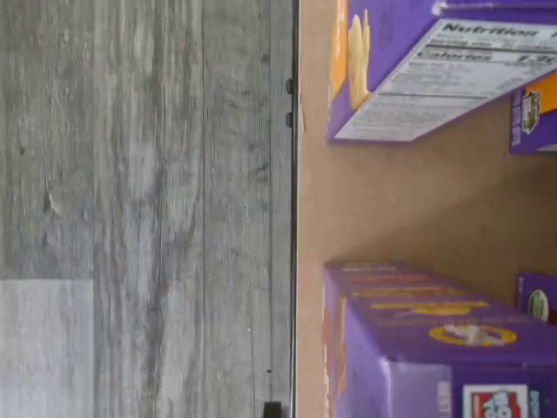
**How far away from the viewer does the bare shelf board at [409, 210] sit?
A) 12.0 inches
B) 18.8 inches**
A)

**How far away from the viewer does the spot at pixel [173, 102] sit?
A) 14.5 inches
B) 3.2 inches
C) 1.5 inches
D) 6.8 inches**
A)

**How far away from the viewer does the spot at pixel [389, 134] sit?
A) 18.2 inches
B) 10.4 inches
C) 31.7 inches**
B)

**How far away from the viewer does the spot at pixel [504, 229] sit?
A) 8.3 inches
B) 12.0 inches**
B)

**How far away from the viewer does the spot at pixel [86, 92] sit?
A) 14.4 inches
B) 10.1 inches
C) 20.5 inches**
A)

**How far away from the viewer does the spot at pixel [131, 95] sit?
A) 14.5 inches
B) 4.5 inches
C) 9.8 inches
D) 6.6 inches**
A)

